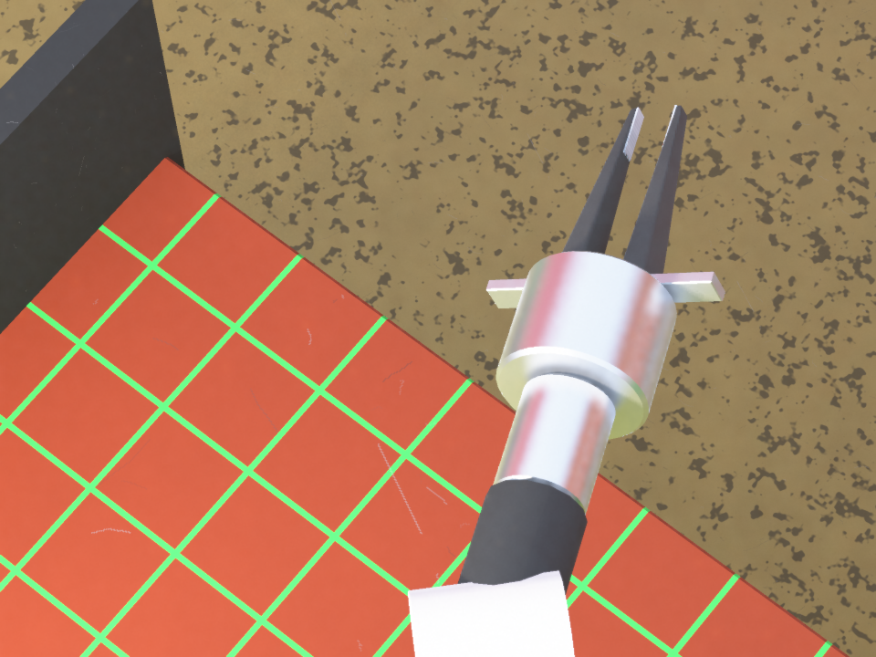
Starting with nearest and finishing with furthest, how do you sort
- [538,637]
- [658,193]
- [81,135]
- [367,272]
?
[538,637]
[658,193]
[81,135]
[367,272]

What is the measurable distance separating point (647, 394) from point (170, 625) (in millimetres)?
330

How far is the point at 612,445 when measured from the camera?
8.081 ft

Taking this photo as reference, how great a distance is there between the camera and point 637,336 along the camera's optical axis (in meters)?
1.442

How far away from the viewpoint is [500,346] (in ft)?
8.192

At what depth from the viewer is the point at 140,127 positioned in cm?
171.3

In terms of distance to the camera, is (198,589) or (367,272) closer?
(198,589)

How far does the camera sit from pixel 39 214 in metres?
1.674

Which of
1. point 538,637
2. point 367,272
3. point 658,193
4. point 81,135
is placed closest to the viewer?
point 538,637

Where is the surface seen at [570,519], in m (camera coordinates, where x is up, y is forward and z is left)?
(-0.080, 1.405, -0.055)

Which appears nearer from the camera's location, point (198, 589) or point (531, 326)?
point (531, 326)

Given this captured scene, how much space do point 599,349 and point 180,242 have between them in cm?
37.7

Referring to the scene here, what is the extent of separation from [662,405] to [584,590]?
2.696 ft

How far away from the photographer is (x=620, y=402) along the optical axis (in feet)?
4.749

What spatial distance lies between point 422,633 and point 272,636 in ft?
1.003

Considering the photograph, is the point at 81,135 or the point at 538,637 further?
the point at 81,135

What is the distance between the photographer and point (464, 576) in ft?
4.570

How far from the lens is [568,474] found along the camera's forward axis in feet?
4.635

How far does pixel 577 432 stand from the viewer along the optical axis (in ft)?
4.670

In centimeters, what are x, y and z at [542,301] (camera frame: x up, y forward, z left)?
(1.2, 145.0, -4.5)

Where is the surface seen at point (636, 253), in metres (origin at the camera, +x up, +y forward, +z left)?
(0.033, 1.477, -0.087)

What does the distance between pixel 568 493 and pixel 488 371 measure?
107.9 centimetres
